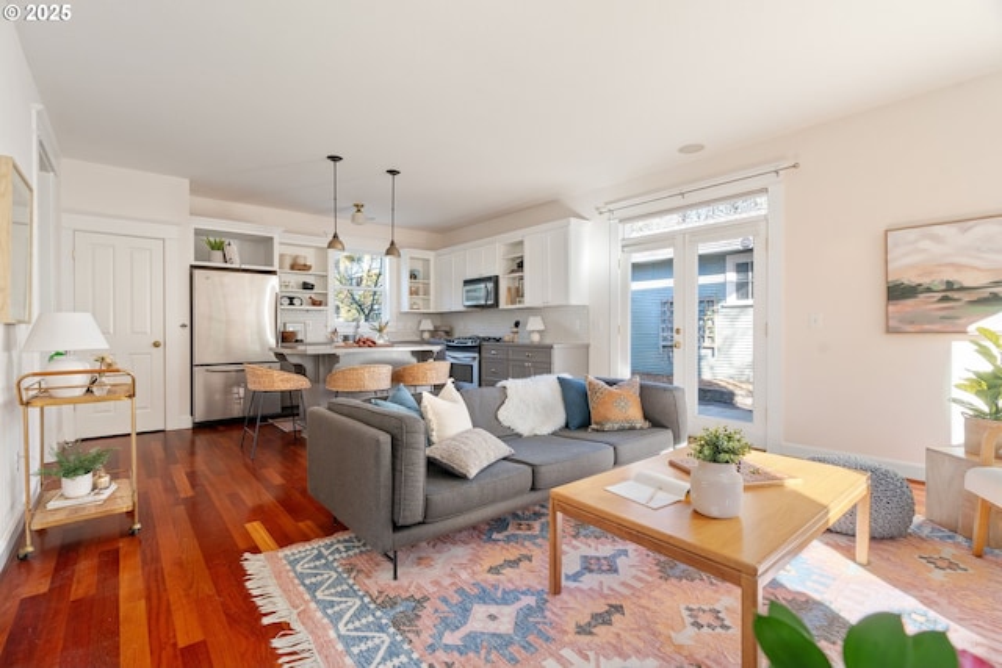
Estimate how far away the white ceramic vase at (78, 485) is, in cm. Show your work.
Endpoints: (60, 489), (93, 483)
True size ≈ 17.8 cm
Apparent size = √((93 − 60)² + (489 − 483)²) = 34 px
Focal length ≈ 470 px
Depth = focal length × true size ÷ apparent size = 470 × 17.8 ÷ 34 = 246.1 cm
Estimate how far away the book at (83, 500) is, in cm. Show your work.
Endpoints: (47, 502), (115, 491)
True size ≈ 36.3 cm
Apparent size = √((115 − 47)² + (502 − 491)²) = 69 px
Depth = focal length × true size ÷ apparent size = 470 × 36.3 ÷ 69 = 247.3 cm
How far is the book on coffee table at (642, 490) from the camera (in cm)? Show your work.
Endpoints: (606, 489), (689, 486)
True size ≈ 35.8 cm
Apparent size = √((689 − 606)² + (489 − 486)²) = 83 px
Depth = focal length × true size ÷ apparent size = 470 × 35.8 ÷ 83 = 202.7 cm
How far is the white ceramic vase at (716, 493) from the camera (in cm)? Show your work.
Endpoints: (716, 462), (716, 519)
True size ≈ 21.0 cm
Apparent size = 519 − 462 = 57 px
Depth = focal length × true size ÷ apparent size = 470 × 21.0 ÷ 57 = 173.2 cm
